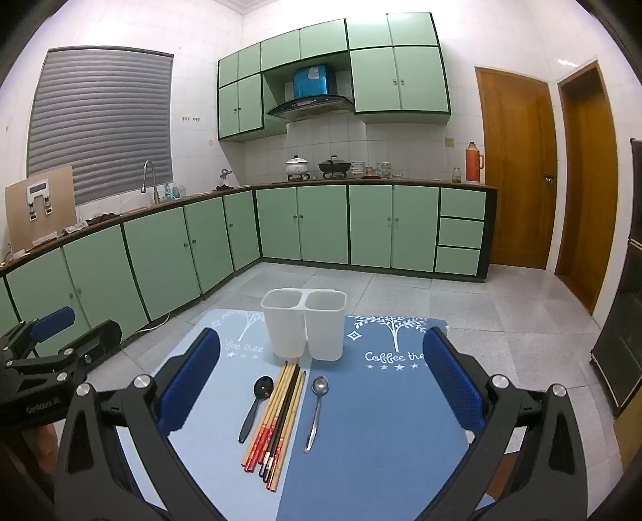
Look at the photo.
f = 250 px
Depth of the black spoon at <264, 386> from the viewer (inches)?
14.9
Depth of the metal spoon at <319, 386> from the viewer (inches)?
15.2
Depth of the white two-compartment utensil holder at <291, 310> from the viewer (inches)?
16.4
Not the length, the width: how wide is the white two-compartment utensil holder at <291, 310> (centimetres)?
14.2
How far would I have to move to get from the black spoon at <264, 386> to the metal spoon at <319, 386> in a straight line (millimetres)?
97
